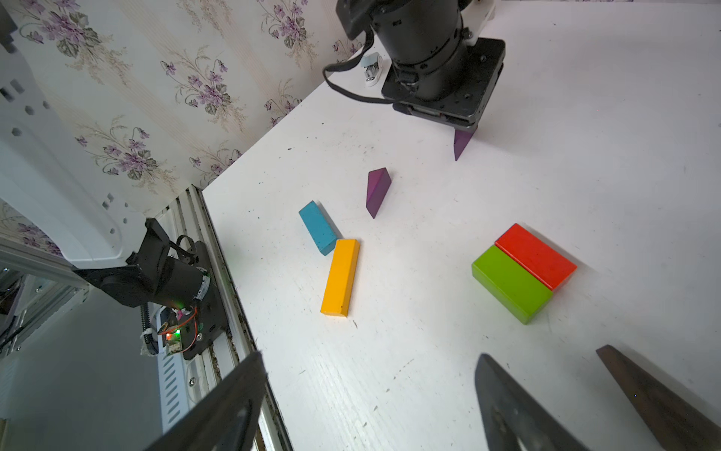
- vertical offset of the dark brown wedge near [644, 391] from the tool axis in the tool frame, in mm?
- Down by 77 mm
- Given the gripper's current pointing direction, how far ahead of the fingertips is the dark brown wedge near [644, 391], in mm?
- 41 mm
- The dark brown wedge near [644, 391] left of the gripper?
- No
